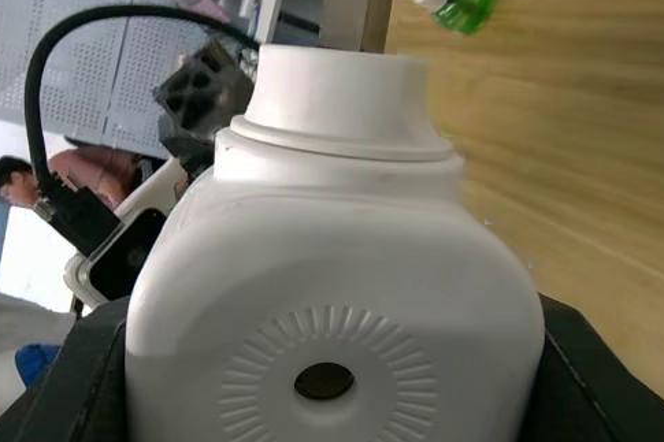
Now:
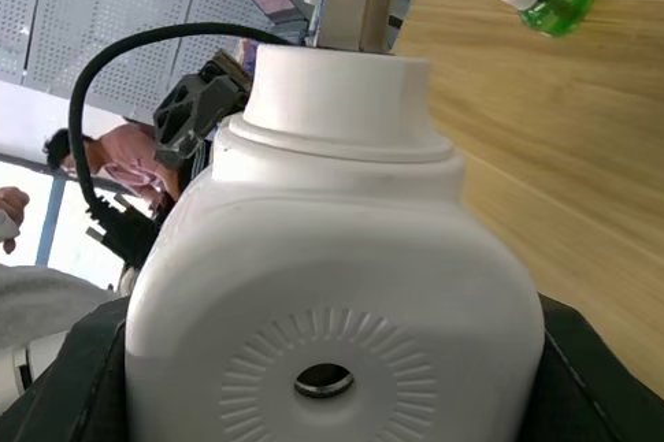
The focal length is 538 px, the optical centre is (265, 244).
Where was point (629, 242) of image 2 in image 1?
[540, 218]
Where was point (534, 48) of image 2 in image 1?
[449, 47]
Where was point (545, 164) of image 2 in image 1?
[465, 153]
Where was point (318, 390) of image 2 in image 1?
moved
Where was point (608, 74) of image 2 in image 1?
[514, 67]
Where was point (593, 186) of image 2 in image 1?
[507, 170]
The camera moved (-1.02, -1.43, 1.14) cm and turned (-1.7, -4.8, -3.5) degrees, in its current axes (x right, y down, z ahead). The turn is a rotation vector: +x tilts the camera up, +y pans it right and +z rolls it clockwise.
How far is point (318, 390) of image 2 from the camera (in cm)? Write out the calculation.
Match in image 1: it moved, so can't triangulate
Depth ≈ 7.6 cm
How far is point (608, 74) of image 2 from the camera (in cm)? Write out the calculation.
Match in image 1: (514, 67)
Lens distortion: too large to triangulate
Depth ≈ 37.0 cm
